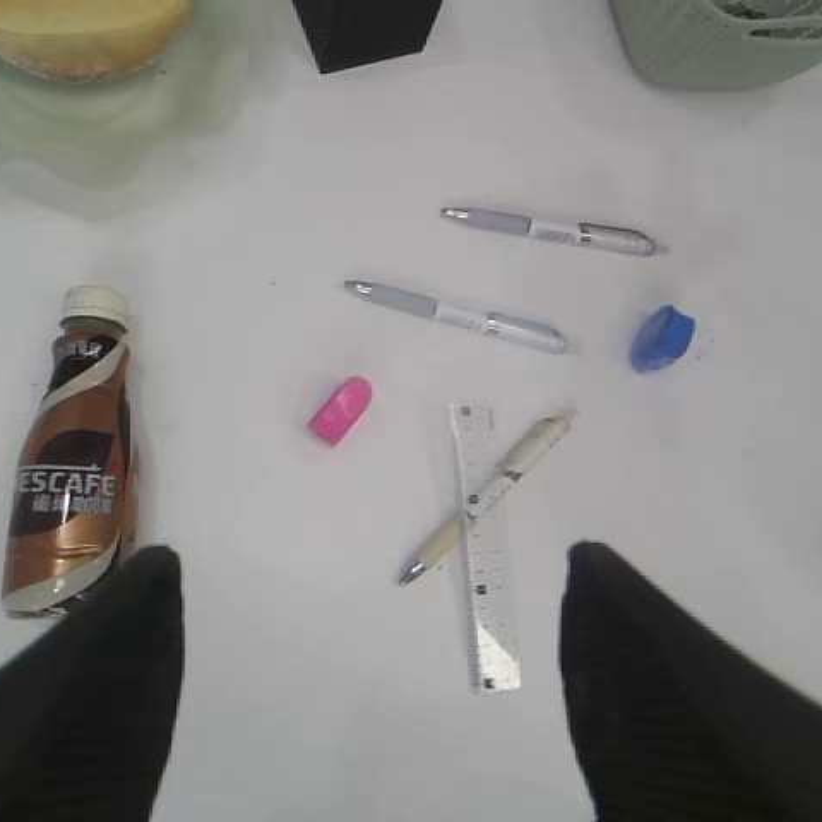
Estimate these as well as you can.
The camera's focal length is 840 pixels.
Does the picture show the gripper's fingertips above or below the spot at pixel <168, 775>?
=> The gripper's fingertips appear above the spot at pixel <168, 775> in the picture.
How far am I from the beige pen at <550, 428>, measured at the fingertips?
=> Around 15.2 inches, I'd say.
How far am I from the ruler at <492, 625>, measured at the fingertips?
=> Around 14.4 inches, I'd say.
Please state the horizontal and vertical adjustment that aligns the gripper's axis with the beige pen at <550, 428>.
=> You'd move 4.2 inches to the right and 5.1 inches down.
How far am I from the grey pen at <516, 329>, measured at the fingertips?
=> Around 15.7 inches, I'd say.
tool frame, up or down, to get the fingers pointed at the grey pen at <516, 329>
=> In the gripper frame, the vertical direction toward the grey pen at <516, 329> is down.
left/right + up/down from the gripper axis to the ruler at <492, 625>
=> To center the ruler at <492, 625> on the tool axis, the gripper moves 2.7 inches to the right and 8.7 inches down.
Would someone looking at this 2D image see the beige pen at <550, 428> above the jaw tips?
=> Yes.
